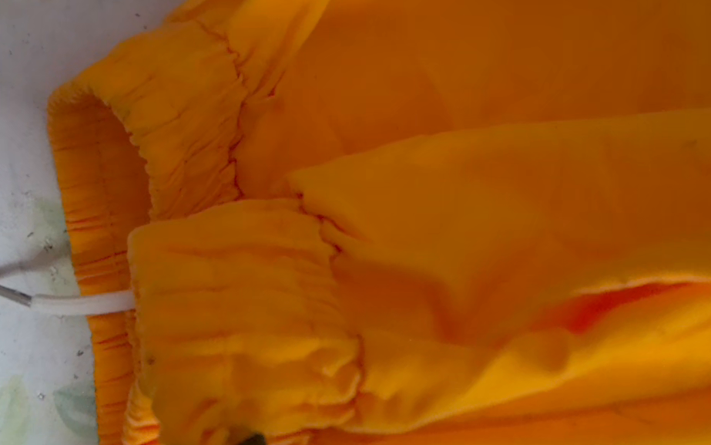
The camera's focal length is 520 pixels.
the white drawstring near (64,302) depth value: 0.147 m.
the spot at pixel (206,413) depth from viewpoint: 0.086 m.
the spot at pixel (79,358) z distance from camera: 0.165 m.
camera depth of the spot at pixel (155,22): 0.158 m.
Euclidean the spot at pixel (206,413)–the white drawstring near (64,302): 0.089 m.
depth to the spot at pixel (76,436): 0.171 m.
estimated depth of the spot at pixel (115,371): 0.166 m.
